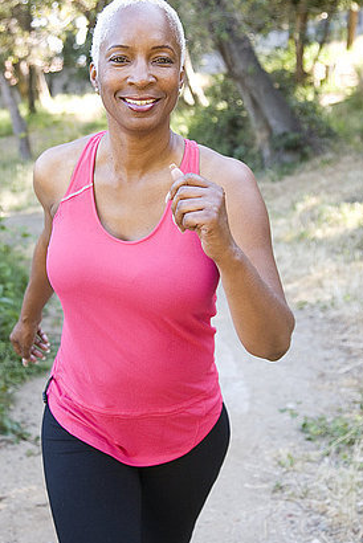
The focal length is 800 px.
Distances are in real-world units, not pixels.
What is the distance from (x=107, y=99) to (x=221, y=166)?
1.11 ft

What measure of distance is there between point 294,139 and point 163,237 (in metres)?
11.6

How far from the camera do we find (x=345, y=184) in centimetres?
1081

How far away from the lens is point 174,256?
74.4 inches

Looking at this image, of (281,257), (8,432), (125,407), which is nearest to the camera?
(125,407)

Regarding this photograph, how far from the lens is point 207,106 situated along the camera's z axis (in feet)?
49.5

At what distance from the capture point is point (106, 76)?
2.02m

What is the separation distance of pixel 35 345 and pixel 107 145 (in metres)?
0.84

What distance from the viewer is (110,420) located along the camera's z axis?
1.98 meters

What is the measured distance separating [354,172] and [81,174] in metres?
9.95

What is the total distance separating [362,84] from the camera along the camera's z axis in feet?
53.8

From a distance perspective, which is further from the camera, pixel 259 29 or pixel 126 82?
pixel 259 29

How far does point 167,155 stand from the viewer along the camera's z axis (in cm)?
214

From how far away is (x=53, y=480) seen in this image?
2.00 meters

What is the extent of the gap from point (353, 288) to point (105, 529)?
497 cm

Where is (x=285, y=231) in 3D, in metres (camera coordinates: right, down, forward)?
(1.14, -0.44, 8.84)

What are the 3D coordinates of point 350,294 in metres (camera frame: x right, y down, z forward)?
(1.35, 0.18, 6.47)

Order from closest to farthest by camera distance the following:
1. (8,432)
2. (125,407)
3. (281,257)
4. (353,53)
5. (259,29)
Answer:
1. (125,407)
2. (8,432)
3. (281,257)
4. (259,29)
5. (353,53)

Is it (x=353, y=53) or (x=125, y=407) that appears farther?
(x=353, y=53)

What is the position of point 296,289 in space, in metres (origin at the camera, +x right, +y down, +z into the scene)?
(0.99, 0.15, 6.98)

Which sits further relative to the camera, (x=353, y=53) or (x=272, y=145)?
(x=353, y=53)

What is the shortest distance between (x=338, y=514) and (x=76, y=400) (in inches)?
77.1

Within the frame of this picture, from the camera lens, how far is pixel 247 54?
12853mm
